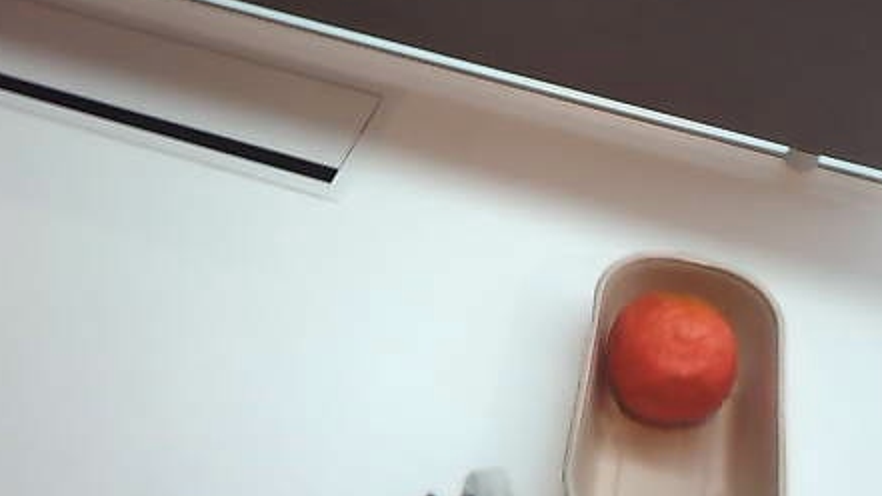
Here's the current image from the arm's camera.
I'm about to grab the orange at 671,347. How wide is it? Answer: 6.8 centimeters
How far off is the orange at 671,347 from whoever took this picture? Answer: 46.8 centimeters
